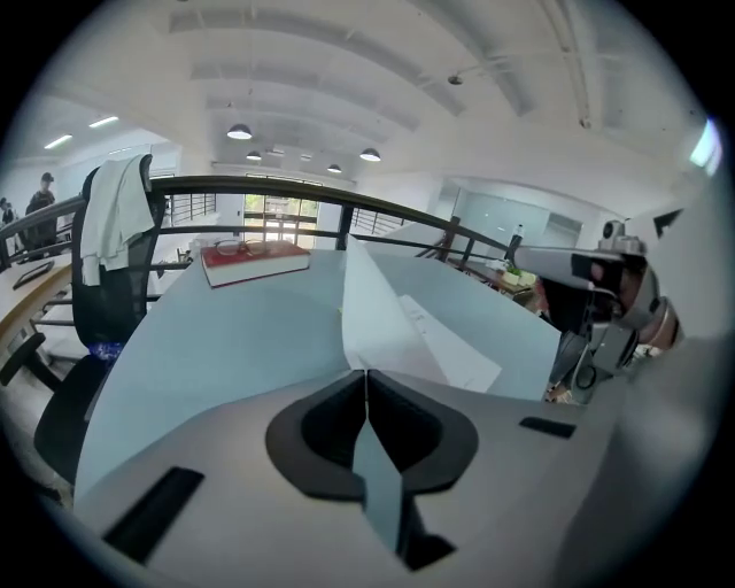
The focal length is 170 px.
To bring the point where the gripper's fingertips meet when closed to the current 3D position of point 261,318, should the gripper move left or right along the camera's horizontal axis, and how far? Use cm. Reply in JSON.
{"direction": "left", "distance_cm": 18.6}

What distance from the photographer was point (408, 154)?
3.88 meters

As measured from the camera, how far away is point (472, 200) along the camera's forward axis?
4.46 metres

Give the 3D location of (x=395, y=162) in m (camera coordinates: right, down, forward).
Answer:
(0.836, -3.676, 4.275)

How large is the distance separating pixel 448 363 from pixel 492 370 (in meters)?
0.08

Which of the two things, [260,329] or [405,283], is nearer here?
[260,329]

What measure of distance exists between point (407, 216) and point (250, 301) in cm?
98.0

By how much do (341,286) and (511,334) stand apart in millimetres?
481

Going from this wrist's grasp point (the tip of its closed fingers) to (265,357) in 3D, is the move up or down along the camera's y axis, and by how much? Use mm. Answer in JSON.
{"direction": "down", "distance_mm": 37}

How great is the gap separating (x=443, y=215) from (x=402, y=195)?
139.8cm

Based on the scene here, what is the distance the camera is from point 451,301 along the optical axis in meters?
0.50

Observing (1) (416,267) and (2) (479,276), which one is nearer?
(1) (416,267)

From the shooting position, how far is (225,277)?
0.32 m

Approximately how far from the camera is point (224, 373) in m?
0.17

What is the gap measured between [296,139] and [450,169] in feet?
14.35

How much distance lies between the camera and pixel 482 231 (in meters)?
4.43

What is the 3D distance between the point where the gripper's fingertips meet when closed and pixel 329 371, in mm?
127

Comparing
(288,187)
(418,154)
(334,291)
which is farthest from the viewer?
(418,154)

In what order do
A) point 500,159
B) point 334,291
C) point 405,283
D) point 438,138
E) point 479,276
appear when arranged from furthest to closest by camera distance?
point 438,138 > point 500,159 > point 479,276 > point 405,283 > point 334,291

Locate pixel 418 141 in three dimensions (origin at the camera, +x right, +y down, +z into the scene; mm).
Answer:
(1334, -3815, 3534)

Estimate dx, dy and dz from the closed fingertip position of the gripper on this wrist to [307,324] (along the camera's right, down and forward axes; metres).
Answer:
(-0.109, 0.004, 0.174)

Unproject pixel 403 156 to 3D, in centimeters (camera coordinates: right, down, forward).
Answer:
(102.1, -368.0, 401.4)

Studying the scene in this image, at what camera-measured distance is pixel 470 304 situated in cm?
50.7

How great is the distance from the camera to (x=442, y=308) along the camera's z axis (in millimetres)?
445

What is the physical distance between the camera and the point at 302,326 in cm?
27.6

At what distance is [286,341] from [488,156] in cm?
424.6
